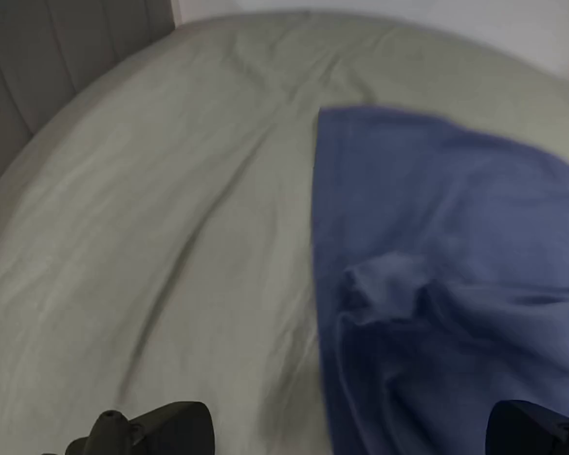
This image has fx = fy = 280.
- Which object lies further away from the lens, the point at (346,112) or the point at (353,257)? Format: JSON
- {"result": "point at (346,112)"}
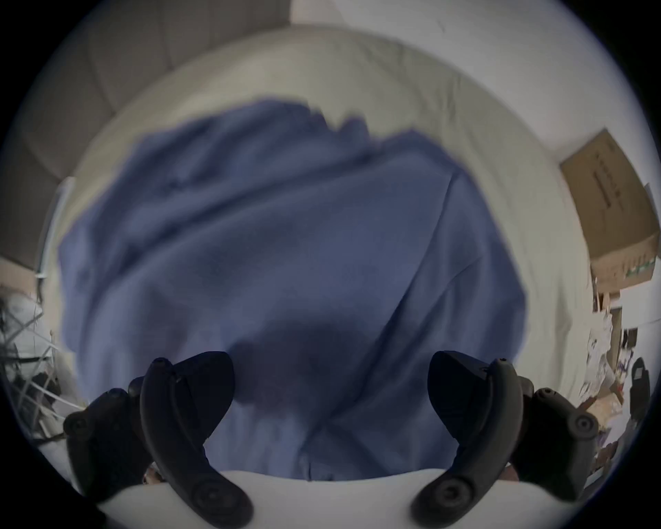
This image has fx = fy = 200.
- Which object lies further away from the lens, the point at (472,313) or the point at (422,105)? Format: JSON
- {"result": "point at (422,105)"}
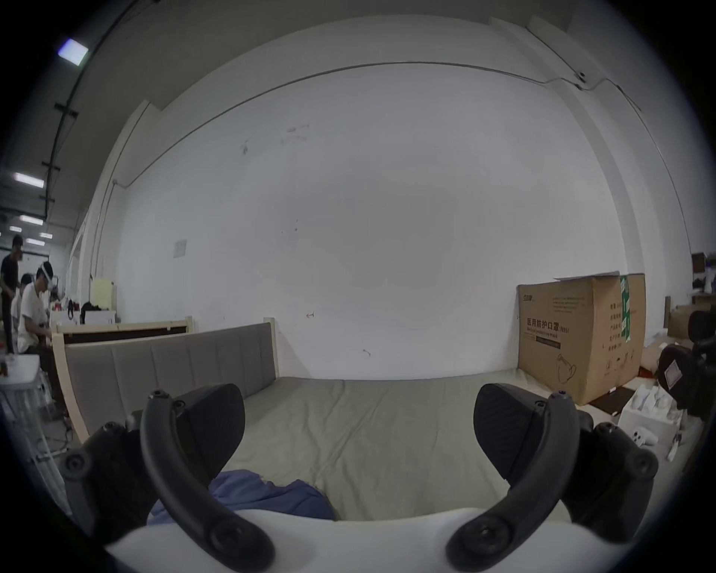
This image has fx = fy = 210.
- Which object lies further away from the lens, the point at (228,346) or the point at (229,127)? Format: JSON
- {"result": "point at (229,127)"}
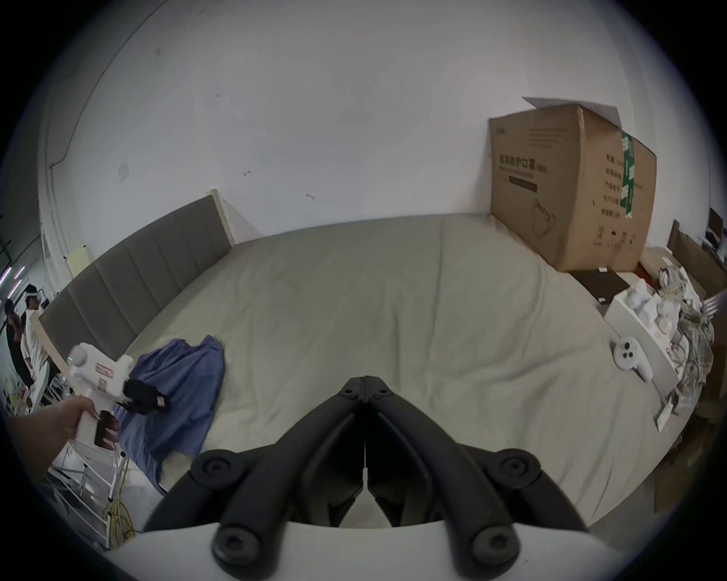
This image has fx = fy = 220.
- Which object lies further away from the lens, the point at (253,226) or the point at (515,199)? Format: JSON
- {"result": "point at (253,226)"}
